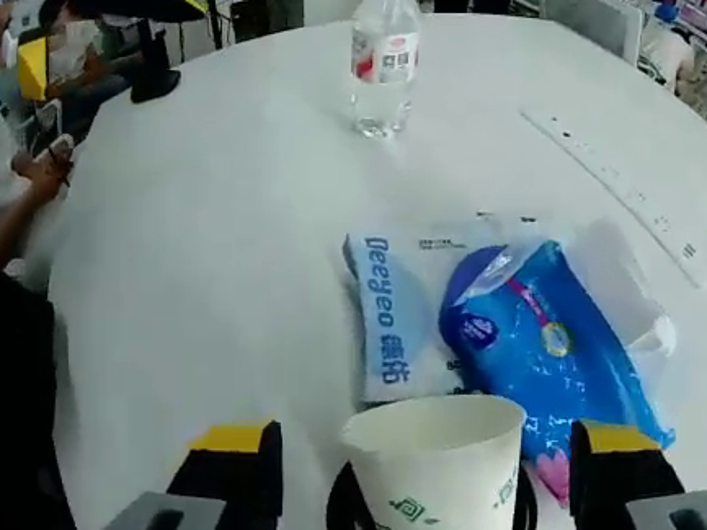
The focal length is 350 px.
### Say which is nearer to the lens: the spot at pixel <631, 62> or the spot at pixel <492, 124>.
spot at pixel <492, 124>

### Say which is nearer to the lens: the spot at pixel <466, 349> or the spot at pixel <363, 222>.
spot at pixel <466, 349>

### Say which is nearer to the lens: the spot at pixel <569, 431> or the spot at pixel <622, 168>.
spot at pixel <569, 431>

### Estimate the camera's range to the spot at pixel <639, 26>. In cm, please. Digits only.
48

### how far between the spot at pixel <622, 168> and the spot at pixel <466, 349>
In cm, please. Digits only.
33

